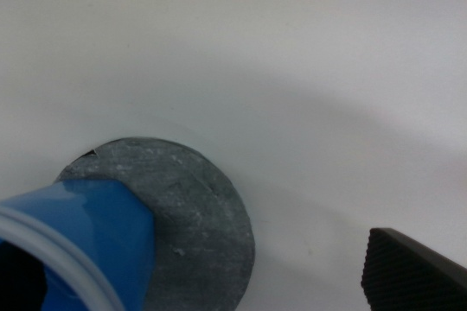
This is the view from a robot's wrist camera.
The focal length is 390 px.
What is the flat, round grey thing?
A grey disc, perhaps a mat or coaster
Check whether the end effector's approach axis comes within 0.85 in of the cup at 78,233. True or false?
false
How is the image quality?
Dim, grainy and somewhat blurry
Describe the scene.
A blue object with a pale rim, resembling a cup, is in the lower left over a flat, round grey disc. The disc lies on a plain whitish surface with soft shadows. A dark, blurry shape, probably part of the gripper, pokes in at the lower right.
